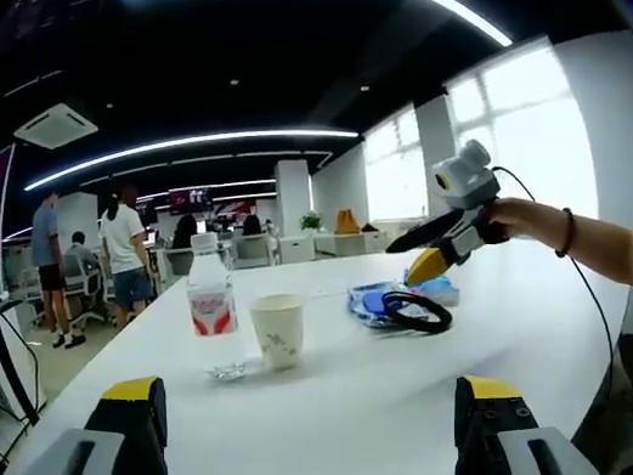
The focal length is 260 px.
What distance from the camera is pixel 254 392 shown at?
0.808 ft

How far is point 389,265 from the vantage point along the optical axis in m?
0.975

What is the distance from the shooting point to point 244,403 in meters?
0.224

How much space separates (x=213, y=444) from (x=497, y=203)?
41.3cm

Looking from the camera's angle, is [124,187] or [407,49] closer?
[124,187]

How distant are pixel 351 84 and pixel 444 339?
12.557 ft

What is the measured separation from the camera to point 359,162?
5008 mm

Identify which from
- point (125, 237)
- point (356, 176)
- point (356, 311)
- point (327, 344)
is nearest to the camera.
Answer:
point (327, 344)

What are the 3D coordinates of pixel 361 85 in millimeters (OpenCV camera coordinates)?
(656, -2277, 3310)

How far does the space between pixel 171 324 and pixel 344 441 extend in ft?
1.456

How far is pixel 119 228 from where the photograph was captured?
1.735 m

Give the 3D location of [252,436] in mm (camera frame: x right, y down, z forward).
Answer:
(-59, 177, 174)

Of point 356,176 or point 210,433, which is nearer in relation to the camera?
point 210,433

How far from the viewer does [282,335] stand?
293mm

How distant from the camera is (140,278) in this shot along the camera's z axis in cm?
188.1

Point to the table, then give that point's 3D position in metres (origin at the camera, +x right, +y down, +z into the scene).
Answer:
[345, 437], at (0.025, 0.171, 0.170)

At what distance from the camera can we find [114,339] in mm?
368

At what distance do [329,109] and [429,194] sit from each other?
220.4 cm
